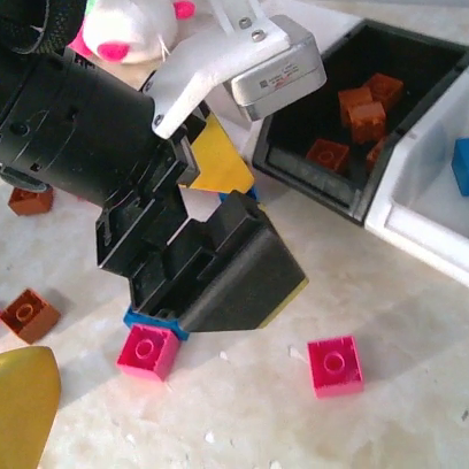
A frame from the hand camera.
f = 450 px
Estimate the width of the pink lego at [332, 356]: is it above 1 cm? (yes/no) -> Yes
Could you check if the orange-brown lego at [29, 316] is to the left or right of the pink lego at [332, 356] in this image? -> Left
